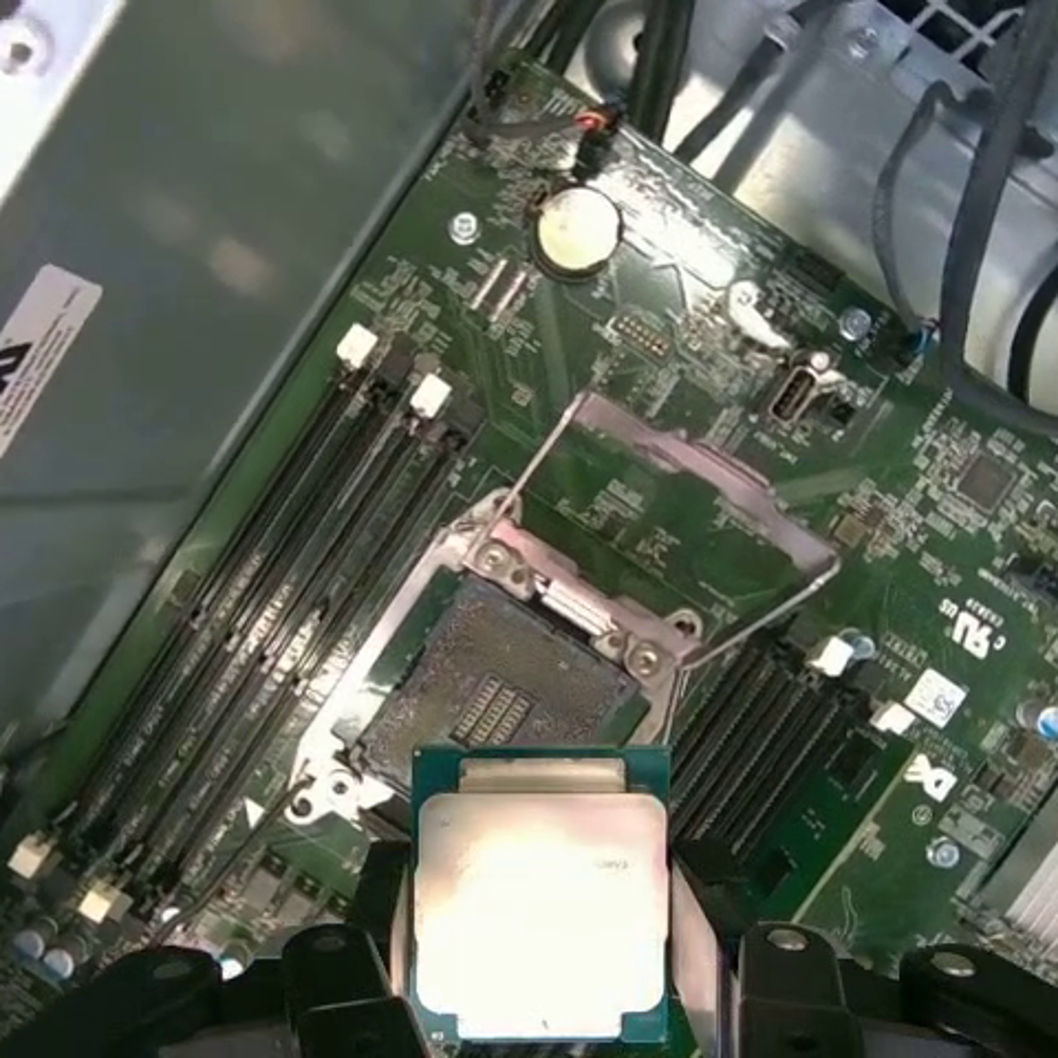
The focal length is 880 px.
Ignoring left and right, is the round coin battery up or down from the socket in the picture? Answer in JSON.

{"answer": "up"}

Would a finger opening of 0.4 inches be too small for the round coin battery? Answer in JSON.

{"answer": true}

